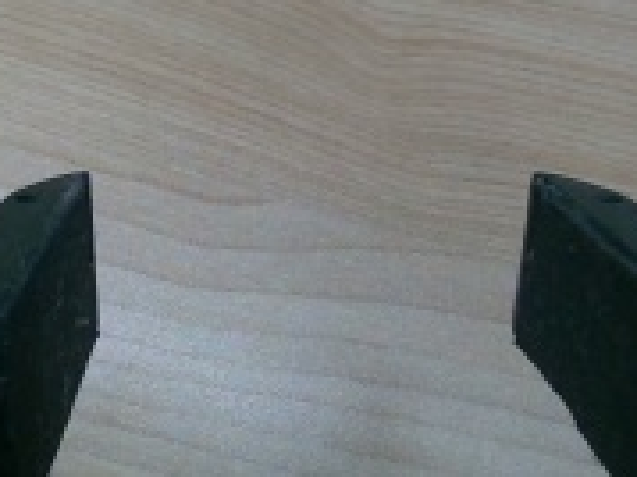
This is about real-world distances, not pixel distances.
* **d(the point at (x=574, y=108), the point at (x=62, y=471)):** 13.2 cm.
* **depth at the point at (x=343, y=250):** 15.9 cm.
* **camera depth of the point at (x=247, y=1):** 17.8 cm.
* **the point at (x=293, y=265) camera distance:** 15.6 cm.
* **depth to the point at (x=574, y=108):** 17.9 cm.
* **the point at (x=62, y=471) observed depth:** 13.6 cm.
* **distance from camera to the point at (x=247, y=414):** 14.5 cm.
